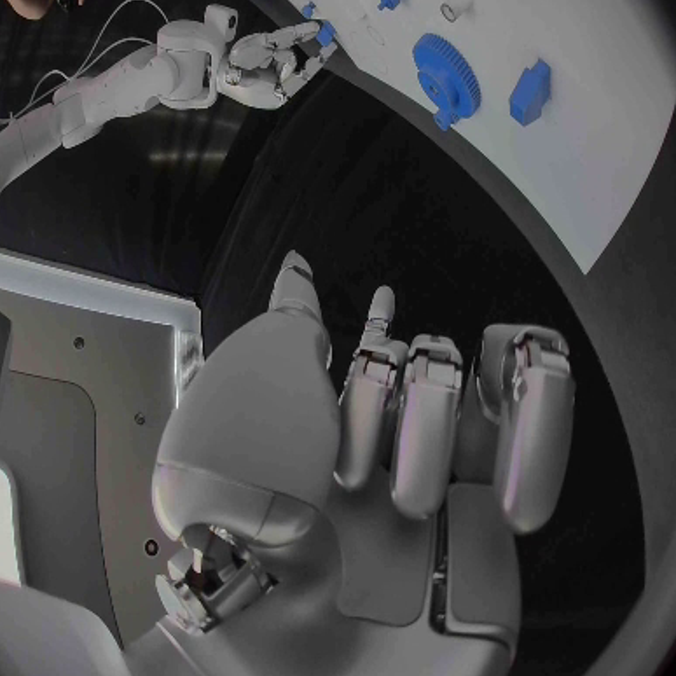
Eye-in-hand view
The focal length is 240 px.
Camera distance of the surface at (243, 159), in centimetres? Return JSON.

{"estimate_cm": 103}

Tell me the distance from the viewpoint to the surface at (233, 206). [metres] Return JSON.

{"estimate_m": 1.21}

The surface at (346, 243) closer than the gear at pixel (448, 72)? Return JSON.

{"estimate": false}

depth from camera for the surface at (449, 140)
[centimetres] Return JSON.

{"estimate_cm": 25}

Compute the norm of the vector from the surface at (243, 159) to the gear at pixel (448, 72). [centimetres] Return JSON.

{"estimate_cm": 123}

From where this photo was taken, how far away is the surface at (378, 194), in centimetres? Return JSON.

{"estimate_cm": 56}

